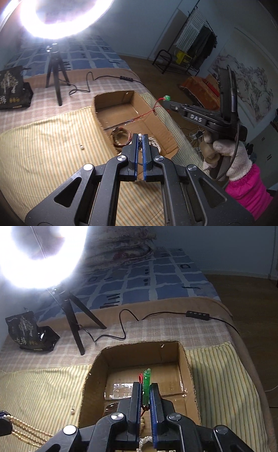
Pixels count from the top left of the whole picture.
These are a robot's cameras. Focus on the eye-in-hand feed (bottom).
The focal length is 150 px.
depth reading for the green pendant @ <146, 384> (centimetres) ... 11.6
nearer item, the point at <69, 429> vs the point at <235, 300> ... point at <69, 429>
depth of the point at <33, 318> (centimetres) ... 38.4
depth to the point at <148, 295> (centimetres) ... 61.0
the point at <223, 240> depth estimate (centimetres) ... 117.7
